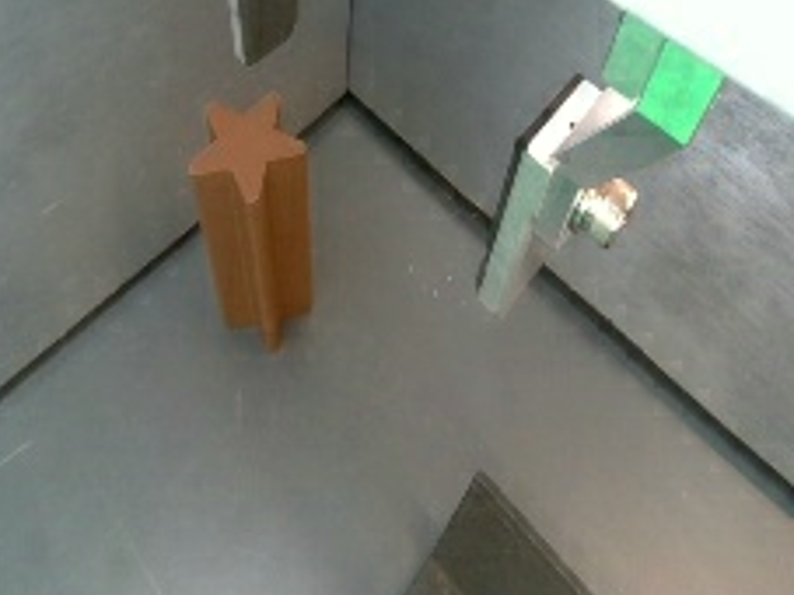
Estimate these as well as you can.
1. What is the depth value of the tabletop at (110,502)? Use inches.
About 11 inches from the camera.
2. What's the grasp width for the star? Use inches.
2 inches, roughly.
